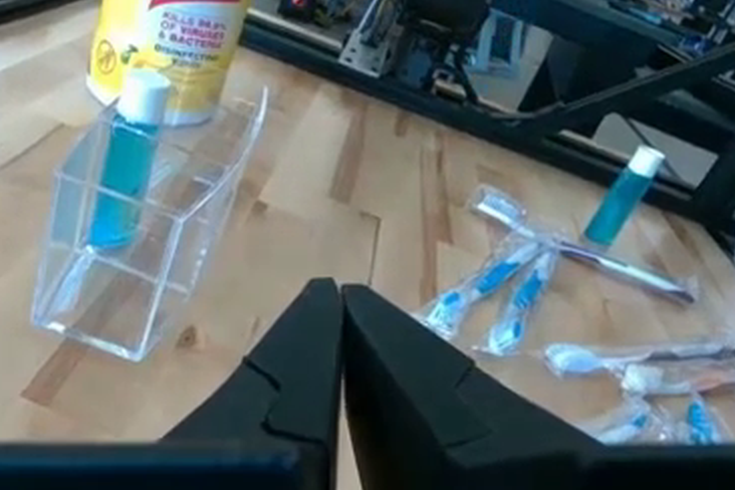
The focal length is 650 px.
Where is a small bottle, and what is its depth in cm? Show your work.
Location: (147, 87)
Endpoints: (107, 248), (149, 70)
Size in pixels = sqrt((149 - 107)**2 + (248 - 70)**2) = 183 px
True size ~ 9.3 cm
Distance from the camera = focal length * true size / size in pixels = 650 * 9.3 / 183 = 33.0 cm
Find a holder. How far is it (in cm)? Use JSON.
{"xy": [111, 292], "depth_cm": 32.1}
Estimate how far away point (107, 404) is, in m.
0.269
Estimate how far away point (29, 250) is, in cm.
33.3
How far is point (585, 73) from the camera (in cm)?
110.4
